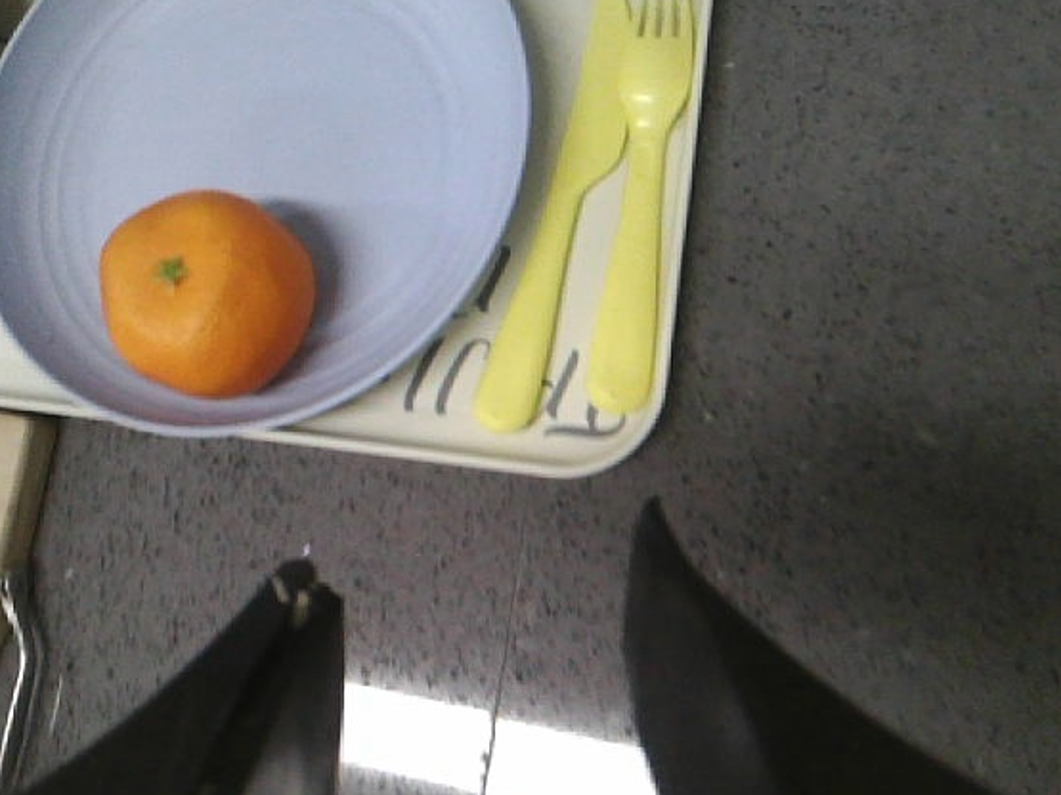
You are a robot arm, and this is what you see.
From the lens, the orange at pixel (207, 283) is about 30.2 cm away.
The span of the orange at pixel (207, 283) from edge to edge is 6.9 cm.
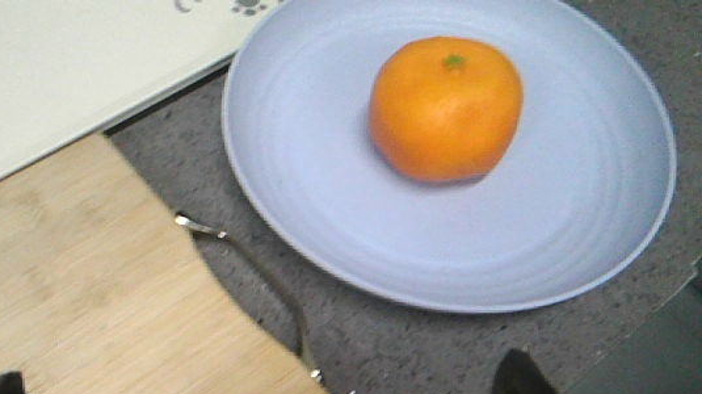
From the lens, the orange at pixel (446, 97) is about 29.5 cm away.
